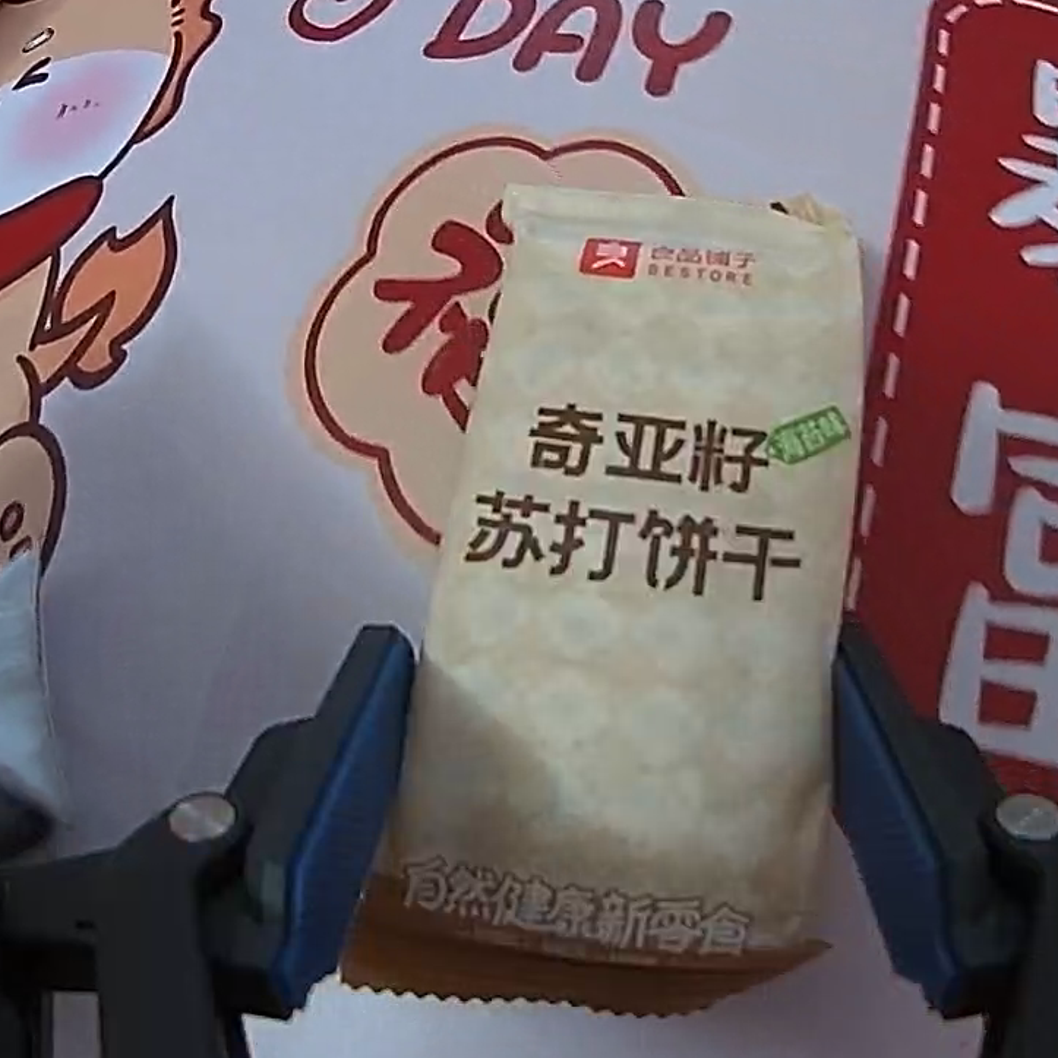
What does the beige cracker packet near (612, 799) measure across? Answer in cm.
approximately 5.3 centimetres

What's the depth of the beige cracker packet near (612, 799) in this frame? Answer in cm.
approximately 10.2 centimetres

